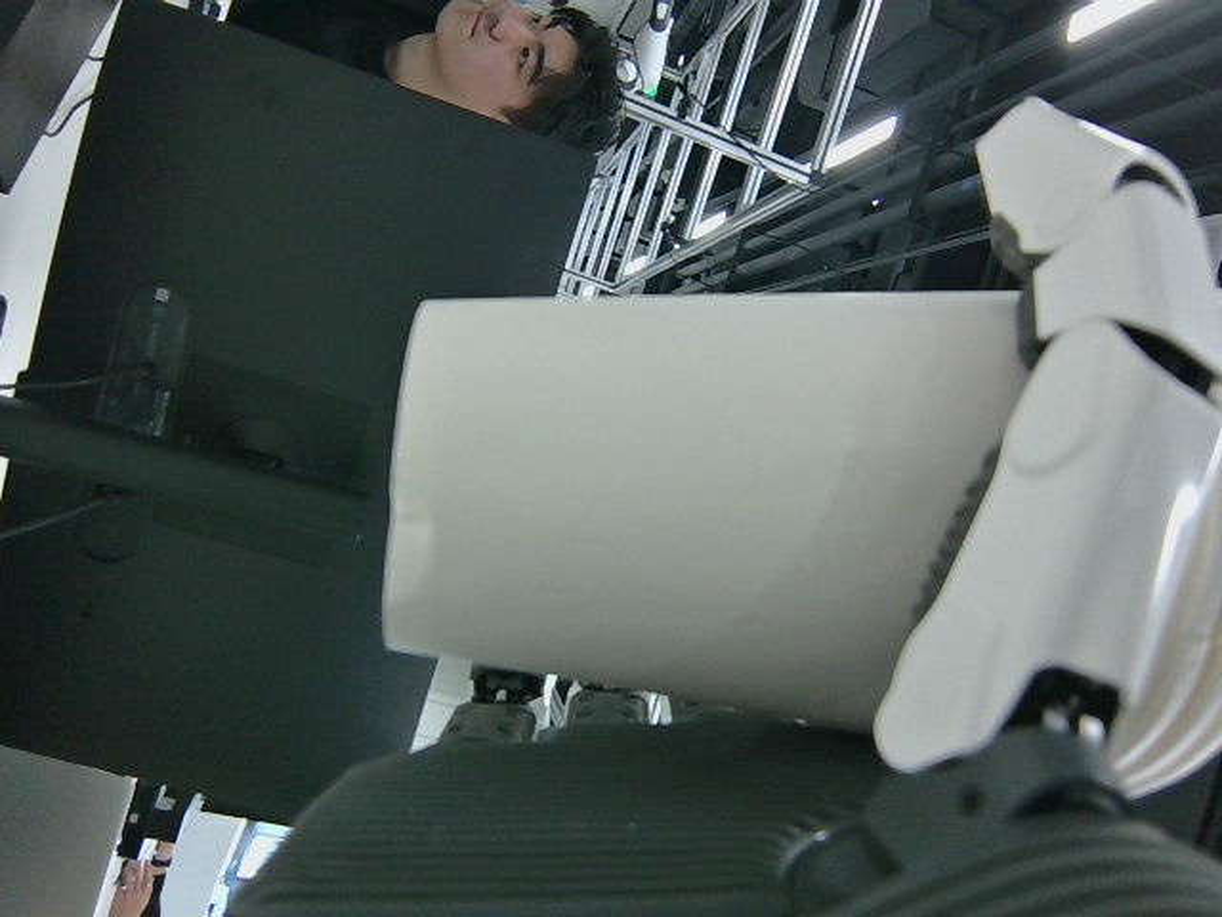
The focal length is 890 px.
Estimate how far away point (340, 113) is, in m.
0.568
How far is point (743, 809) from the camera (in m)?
0.087
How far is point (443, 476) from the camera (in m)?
0.124
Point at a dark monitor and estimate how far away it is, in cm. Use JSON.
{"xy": [270, 199], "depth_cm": 57.2}
